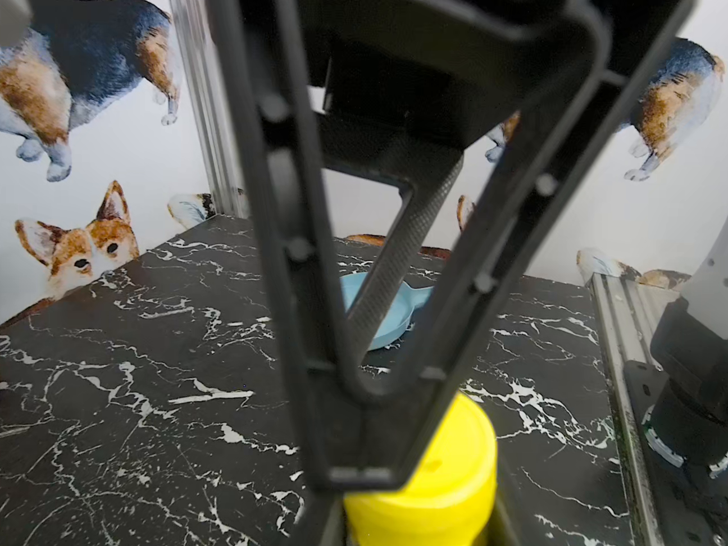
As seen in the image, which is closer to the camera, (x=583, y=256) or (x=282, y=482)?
(x=282, y=482)

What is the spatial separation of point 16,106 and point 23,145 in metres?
0.043

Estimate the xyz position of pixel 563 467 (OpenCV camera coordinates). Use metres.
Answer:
(0.181, 0.165, 0.321)

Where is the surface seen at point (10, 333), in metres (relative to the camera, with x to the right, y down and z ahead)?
(-0.407, 0.065, 0.515)

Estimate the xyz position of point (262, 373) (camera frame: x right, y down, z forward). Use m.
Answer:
(-0.106, 0.102, 0.440)

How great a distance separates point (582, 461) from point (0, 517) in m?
0.471

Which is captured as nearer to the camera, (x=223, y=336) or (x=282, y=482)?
(x=282, y=482)

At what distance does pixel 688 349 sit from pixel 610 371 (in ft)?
0.515

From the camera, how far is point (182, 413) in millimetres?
403

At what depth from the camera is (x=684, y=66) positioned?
41.7cm

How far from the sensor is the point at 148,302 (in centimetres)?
55.6

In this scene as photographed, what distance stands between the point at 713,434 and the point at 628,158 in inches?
14.30

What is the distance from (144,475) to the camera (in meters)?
0.354

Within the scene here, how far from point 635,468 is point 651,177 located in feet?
1.257

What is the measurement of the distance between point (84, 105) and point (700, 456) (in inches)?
31.95

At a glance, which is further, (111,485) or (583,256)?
(583,256)

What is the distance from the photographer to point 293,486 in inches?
13.11

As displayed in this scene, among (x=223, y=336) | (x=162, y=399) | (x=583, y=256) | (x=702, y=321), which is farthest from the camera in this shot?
(x=583, y=256)

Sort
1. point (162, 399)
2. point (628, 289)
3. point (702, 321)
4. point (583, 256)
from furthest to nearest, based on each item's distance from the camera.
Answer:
point (583, 256) → point (628, 289) → point (162, 399) → point (702, 321)

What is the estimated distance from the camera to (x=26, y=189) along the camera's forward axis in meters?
0.542

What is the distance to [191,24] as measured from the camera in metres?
0.657

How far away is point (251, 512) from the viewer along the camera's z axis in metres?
0.319

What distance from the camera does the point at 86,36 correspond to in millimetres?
559
